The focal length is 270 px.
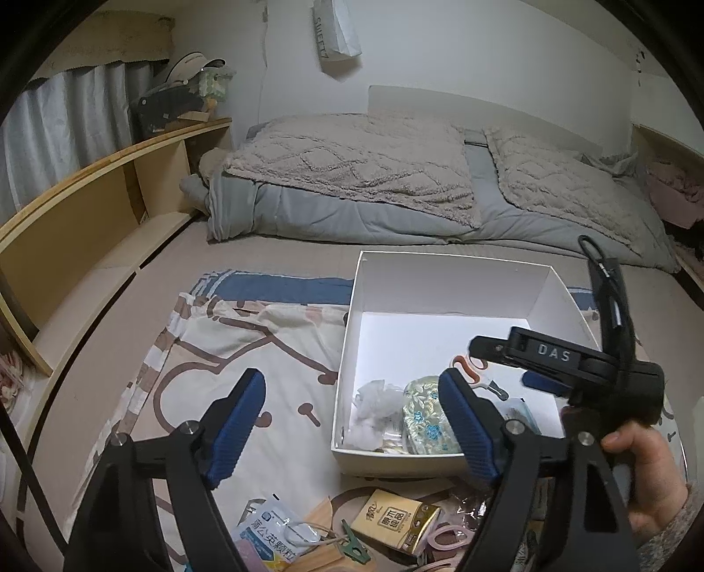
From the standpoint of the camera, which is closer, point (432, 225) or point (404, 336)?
point (404, 336)

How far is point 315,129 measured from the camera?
67.9 cm

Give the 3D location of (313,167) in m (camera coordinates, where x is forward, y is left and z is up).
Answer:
(0.618, 0.092, 0.337)

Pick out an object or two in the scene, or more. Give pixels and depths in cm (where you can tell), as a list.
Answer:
- blue-and-white sachet (275, 535)
- white box (453, 273): 37.0 cm
- yellow packet (396, 519): 18.3 cm
- wooden shelf (88, 211)
- green clip (352, 544)

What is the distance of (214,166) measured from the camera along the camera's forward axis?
638mm

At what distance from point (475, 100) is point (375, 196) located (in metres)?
0.659

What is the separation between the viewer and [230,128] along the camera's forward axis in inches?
34.59

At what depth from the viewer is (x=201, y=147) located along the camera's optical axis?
90.0 centimetres

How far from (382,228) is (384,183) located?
0.401 ft

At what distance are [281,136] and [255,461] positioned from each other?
76.4cm

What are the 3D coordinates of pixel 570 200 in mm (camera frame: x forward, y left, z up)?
(593, -692, 316)

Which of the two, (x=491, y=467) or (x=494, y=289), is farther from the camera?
(x=494, y=289)

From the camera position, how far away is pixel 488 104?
0.735 metres

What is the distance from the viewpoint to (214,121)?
735 millimetres

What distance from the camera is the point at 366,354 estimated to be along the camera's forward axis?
0.379m

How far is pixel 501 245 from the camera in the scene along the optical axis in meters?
0.664

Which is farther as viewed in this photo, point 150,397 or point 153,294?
point 153,294

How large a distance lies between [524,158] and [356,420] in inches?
34.99
